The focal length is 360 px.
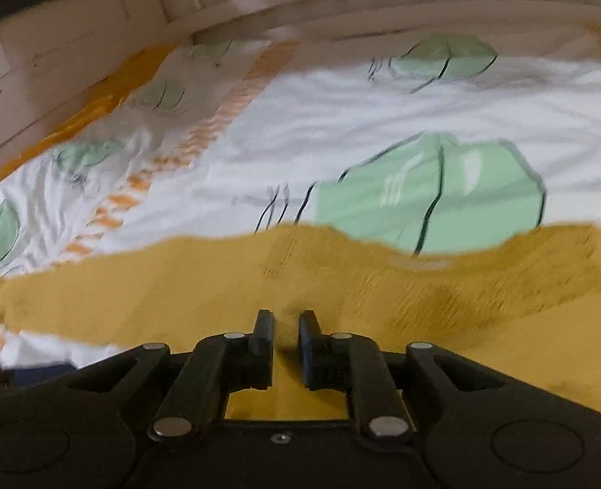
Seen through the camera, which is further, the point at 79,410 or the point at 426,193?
the point at 426,193

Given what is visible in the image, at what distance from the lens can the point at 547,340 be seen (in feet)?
0.560

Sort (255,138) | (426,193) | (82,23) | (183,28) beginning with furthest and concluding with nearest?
(183,28) → (82,23) → (255,138) → (426,193)

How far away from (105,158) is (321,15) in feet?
2.440

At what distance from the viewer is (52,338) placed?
29.9 centimetres

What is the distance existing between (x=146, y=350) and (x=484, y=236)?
256 millimetres

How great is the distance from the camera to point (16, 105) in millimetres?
679

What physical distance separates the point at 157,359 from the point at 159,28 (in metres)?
1.331

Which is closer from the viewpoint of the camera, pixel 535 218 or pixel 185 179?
pixel 535 218

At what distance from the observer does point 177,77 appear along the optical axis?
829mm

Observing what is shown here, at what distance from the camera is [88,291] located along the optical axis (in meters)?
0.342

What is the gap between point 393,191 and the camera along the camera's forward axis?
0.337 meters

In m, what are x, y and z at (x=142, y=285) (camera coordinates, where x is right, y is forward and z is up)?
(-0.149, 0.323, -0.040)

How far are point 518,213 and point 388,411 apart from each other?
0.261 meters

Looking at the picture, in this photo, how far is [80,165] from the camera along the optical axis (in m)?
0.577

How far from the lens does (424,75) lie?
56.4cm

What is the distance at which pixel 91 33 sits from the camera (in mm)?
841

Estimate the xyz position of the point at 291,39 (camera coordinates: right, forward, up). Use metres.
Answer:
(-0.018, 0.899, 0.564)

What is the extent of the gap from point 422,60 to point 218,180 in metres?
0.469

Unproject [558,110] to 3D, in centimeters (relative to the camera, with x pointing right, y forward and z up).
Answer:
(32.7, 35.2, 16.3)

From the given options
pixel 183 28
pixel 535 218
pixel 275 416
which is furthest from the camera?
pixel 183 28

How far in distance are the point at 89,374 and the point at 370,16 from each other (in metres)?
1.047

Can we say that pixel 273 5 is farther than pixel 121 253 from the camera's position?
Yes
